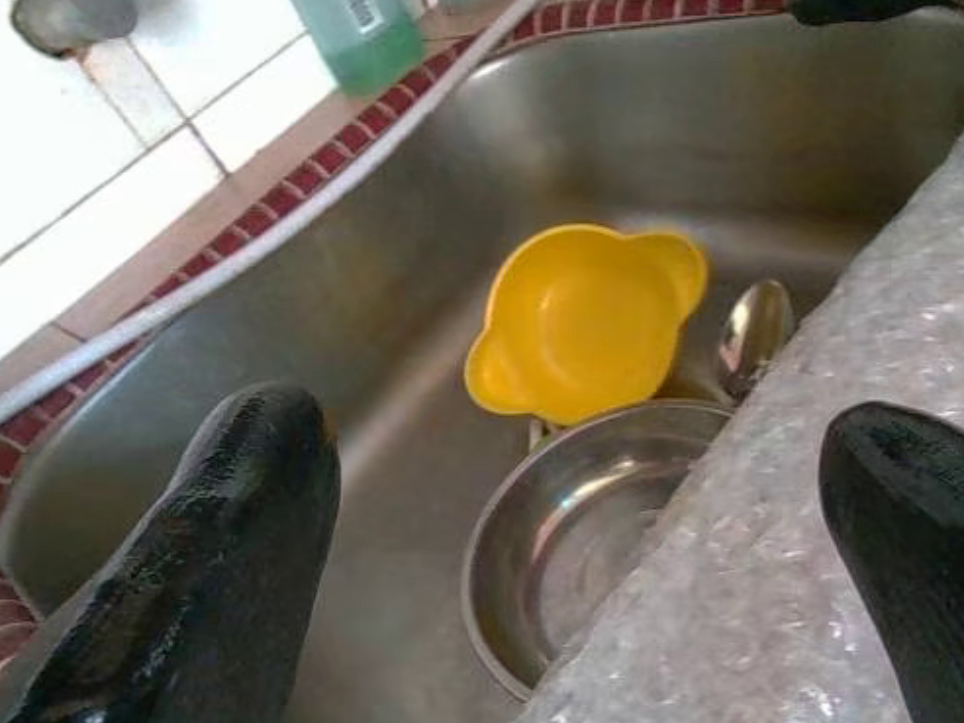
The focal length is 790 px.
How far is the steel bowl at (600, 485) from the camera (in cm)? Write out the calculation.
Real size ≈ 15.2 cm
Opposite edges: (471, 642), (670, 400)
Size in the image = sqrt((670 - 471)^2 + (642 - 400)^2) = 313 px
Depth = focal length * real size / size in the image = 790 * 15.2 / 313 = 38.4 cm
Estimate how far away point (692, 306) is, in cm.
40.1
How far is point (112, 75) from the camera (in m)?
0.42
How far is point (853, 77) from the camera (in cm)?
37.6
